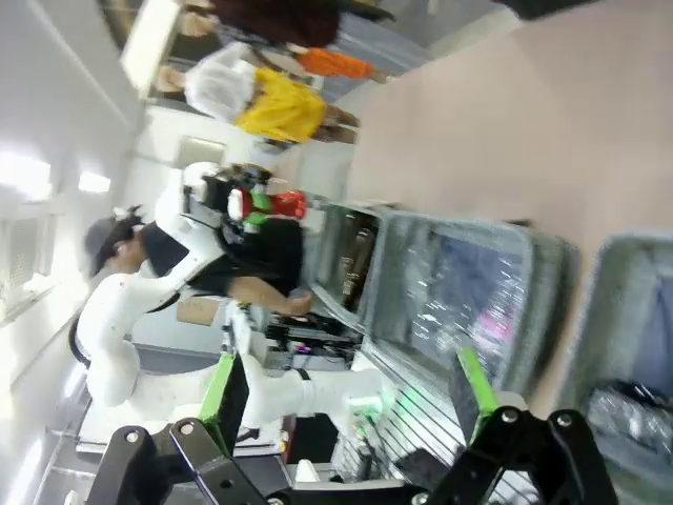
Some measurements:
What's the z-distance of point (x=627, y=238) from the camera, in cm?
The estimated depth of point (x=627, y=238) from the camera is 24.8 centimetres.

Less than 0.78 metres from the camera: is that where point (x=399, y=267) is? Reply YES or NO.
YES

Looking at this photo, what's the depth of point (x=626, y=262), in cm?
Measured from the camera, point (x=626, y=262) is 29.2 centimetres away.

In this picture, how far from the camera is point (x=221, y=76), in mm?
The camera sees point (x=221, y=76) at a depth of 2181 millimetres.

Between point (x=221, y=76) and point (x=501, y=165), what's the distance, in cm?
Going straight from point (x=221, y=76) to point (x=501, y=165) covers 220.0 centimetres.

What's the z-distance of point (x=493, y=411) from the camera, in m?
The camera sees point (x=493, y=411) at a depth of 0.099 metres.

